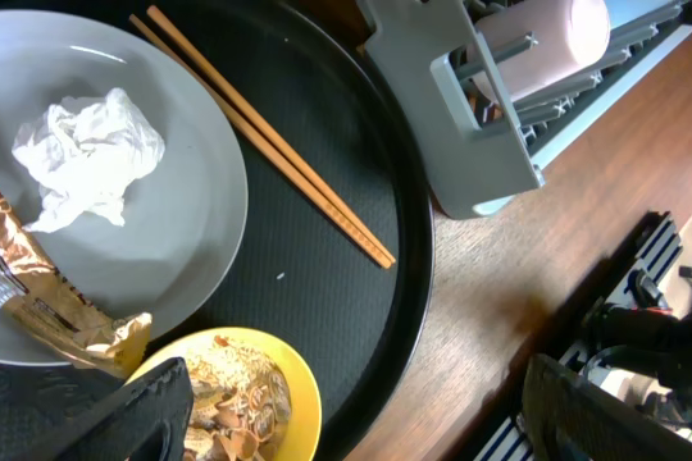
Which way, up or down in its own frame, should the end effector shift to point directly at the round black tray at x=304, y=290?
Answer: down
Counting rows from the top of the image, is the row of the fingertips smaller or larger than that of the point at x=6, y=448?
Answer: smaller
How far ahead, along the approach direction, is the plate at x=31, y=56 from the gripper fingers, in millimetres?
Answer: ~178 mm
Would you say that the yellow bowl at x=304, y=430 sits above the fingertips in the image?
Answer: no
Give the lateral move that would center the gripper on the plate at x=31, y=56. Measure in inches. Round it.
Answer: 7 in to the left
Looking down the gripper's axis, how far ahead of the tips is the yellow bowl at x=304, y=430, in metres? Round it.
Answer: ~0.11 m
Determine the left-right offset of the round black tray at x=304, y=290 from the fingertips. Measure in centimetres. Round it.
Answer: 4 cm to the left
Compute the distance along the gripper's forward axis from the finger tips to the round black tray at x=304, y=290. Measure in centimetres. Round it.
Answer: ~19 cm
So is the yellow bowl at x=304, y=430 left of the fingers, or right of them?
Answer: left
